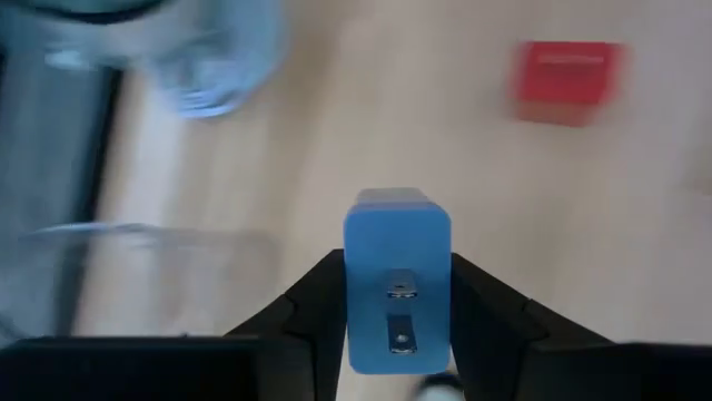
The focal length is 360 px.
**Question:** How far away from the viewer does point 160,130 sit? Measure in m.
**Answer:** 0.352 m.

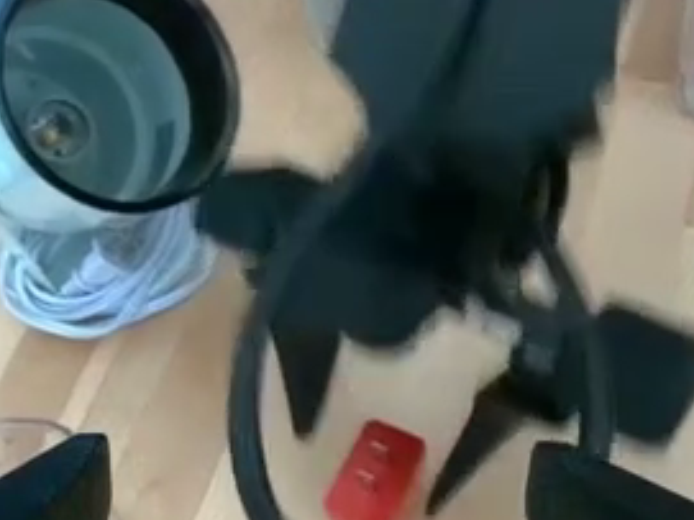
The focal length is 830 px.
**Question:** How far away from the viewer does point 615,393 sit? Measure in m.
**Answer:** 0.254 m.

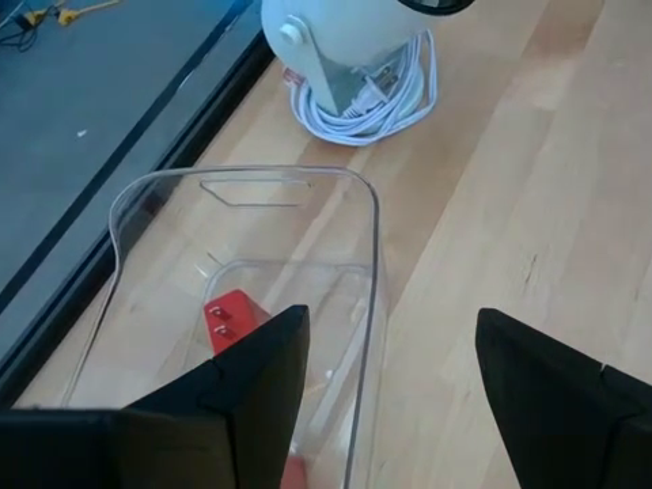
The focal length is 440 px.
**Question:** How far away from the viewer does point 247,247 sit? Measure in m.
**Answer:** 0.365 m.

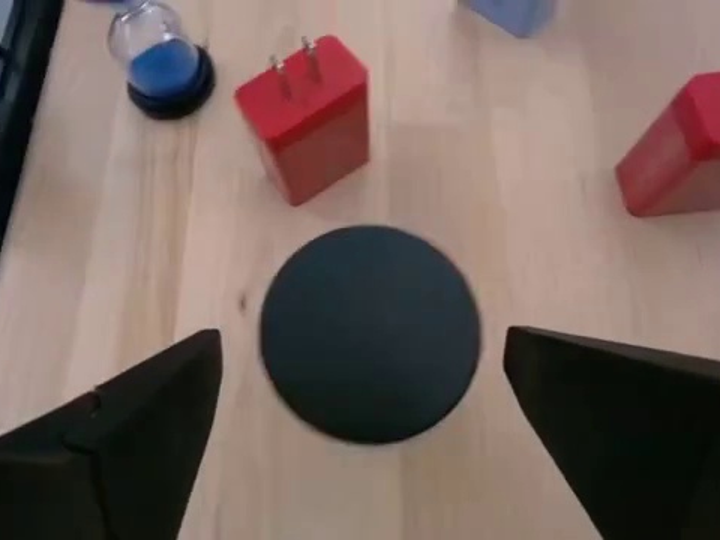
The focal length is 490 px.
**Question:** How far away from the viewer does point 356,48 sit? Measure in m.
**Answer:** 0.249 m.

